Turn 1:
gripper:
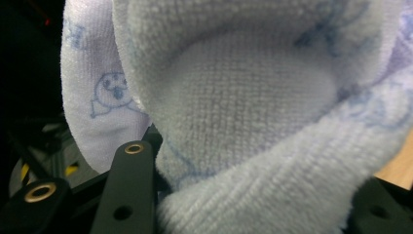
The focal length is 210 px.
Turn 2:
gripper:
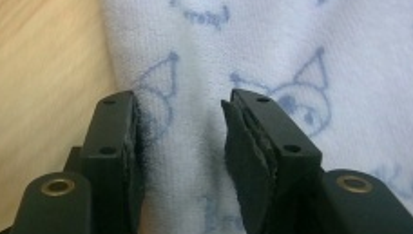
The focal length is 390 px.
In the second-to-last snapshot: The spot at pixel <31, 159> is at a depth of 105.0 cm.
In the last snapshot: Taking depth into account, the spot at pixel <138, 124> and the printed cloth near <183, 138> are 1.2 cm apart.
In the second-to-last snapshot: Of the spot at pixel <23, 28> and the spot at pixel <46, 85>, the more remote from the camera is the spot at pixel <46, 85>.
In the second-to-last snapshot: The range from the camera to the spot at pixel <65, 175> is 114.0 cm.
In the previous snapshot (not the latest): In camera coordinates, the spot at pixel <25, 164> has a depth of 102.2 cm.
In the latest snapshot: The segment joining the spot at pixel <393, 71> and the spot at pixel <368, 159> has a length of 3.0 cm.
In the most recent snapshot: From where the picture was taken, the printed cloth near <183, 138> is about 10.0 cm away.
